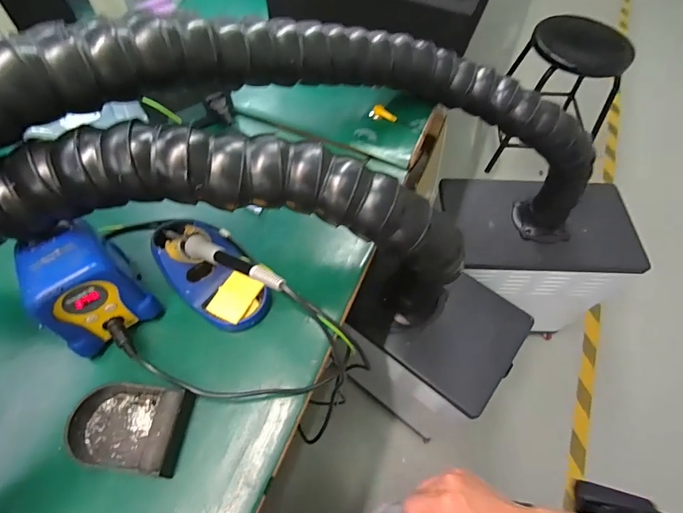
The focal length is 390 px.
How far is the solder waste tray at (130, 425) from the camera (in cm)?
36.6
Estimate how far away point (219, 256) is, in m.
0.346
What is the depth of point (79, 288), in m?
0.352
